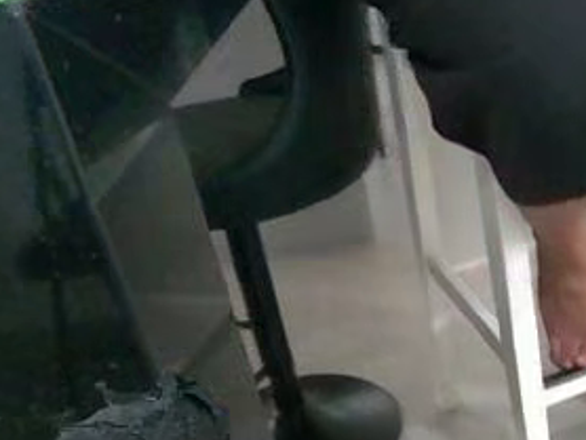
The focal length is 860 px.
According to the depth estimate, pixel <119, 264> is 46.2 centimeters from the camera.
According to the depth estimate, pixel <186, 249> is 56.3 centimeters from the camera.
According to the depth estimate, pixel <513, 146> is 67.2 centimeters from the camera.
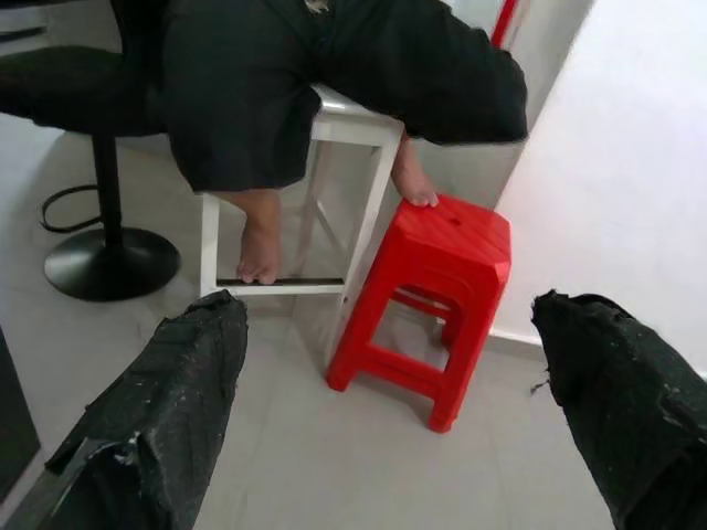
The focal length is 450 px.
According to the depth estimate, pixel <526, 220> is 106.2 centimeters from the camera.
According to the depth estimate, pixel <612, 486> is 7.5 centimeters from the camera.
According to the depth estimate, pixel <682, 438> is 6.2 centimeters from the camera.
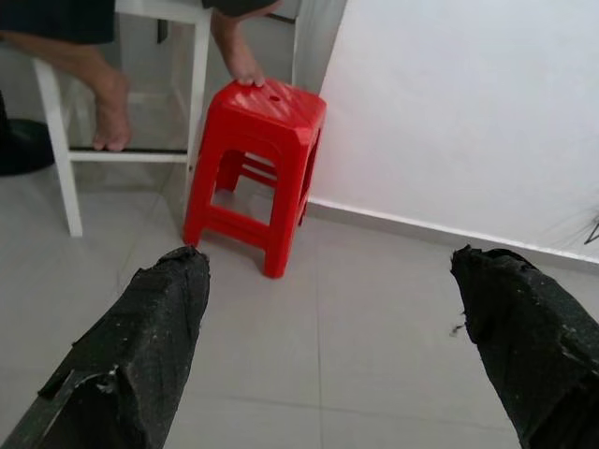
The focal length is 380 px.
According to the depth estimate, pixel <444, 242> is 140.6 centimeters from the camera.
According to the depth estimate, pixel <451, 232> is 138.1 centimeters from the camera.
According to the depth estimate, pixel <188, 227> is 106.2 centimeters from the camera.
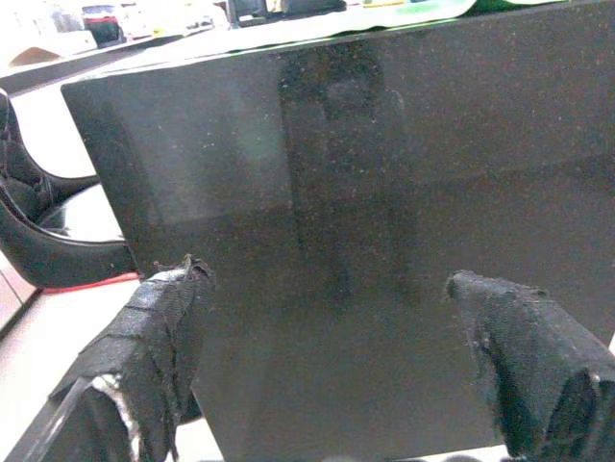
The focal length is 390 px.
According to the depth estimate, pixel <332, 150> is 44.6 centimeters from the camera.
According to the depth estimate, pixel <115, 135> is 41.8 centimeters from the camera.
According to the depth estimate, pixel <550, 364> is 6.9 centimeters from the camera.
